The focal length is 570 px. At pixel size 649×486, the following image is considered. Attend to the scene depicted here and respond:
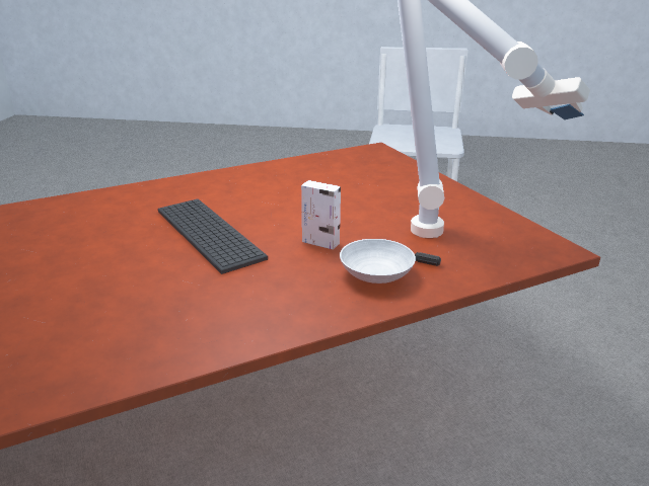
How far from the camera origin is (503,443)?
5.602 ft

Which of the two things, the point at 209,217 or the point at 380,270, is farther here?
the point at 209,217

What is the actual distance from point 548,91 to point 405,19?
360mm

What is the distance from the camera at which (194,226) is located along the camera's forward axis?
156.3 centimetres

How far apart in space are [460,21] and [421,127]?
0.264m

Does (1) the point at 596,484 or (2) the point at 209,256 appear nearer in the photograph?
(2) the point at 209,256

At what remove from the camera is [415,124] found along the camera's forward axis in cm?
142.6

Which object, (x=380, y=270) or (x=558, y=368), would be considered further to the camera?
(x=558, y=368)

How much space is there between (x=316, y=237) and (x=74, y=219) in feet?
2.383

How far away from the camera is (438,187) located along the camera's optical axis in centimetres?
147.8

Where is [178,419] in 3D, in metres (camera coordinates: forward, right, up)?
(1.769, -0.456, -0.554)

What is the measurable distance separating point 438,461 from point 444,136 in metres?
1.678

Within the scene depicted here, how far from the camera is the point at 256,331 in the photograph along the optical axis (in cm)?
117.1

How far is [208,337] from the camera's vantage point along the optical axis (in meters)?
1.151

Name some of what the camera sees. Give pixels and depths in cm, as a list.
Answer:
- box (320, 214): 145.4 cm
- bowl (377, 260): 142.2 cm
- keyboard (212, 236): 151.0 cm

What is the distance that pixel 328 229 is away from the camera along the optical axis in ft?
4.803

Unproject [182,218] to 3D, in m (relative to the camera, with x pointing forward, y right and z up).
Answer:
(1.609, -0.405, 0.071)

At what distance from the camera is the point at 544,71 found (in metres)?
1.273
